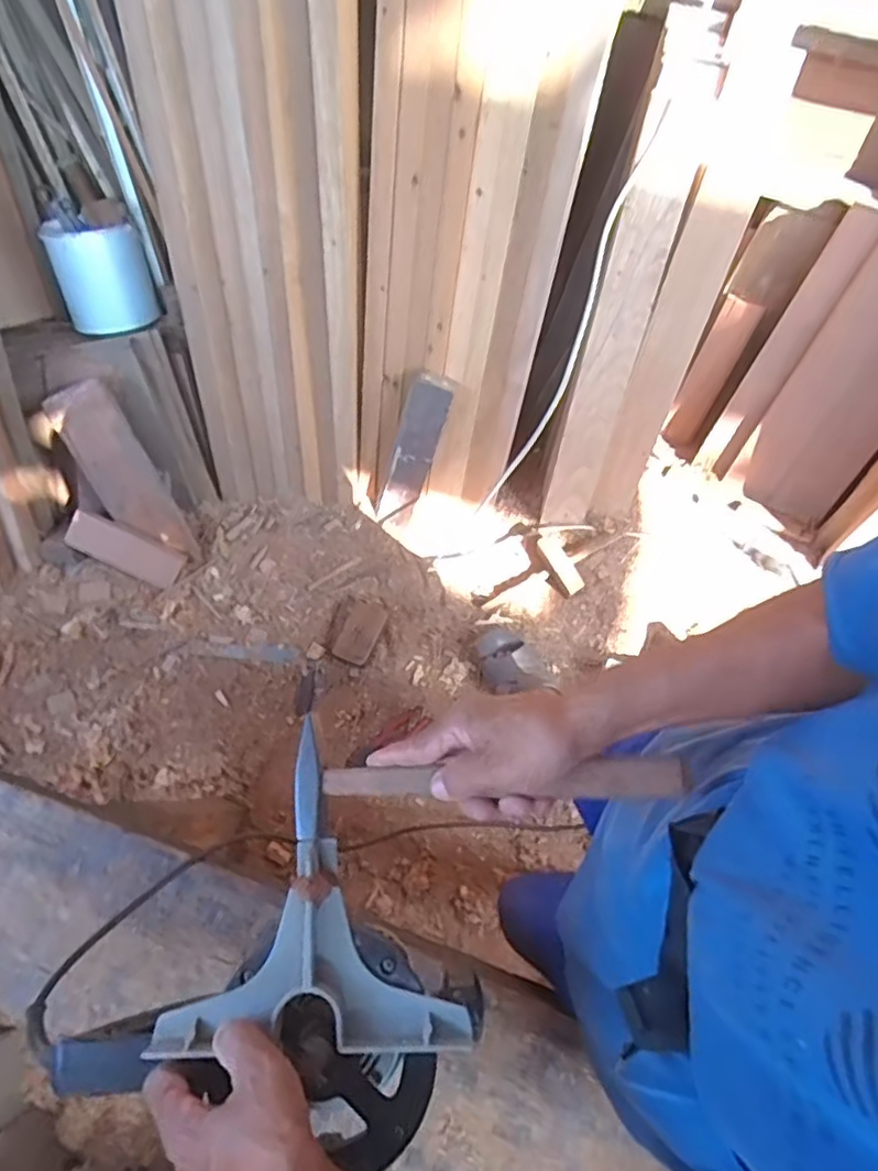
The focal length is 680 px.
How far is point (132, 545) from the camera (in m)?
1.366
